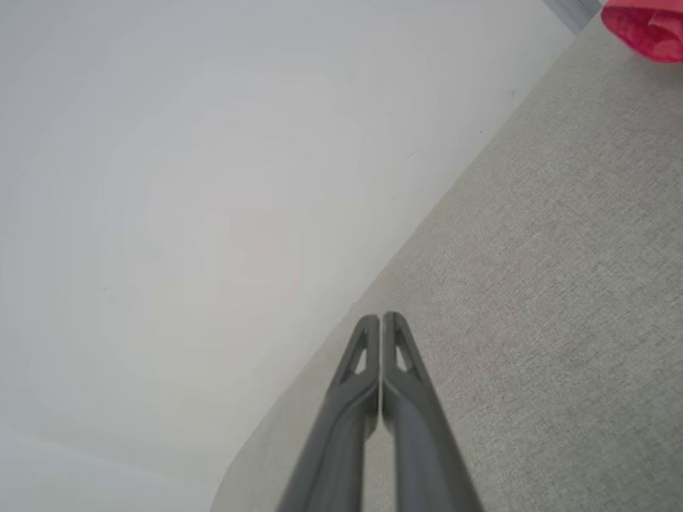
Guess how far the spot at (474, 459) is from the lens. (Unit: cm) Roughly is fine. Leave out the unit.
19
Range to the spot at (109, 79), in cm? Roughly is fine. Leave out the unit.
47
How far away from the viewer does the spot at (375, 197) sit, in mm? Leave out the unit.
599
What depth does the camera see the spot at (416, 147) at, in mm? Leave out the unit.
564
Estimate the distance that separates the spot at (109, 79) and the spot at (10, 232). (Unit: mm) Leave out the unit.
283
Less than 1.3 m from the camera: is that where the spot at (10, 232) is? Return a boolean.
true
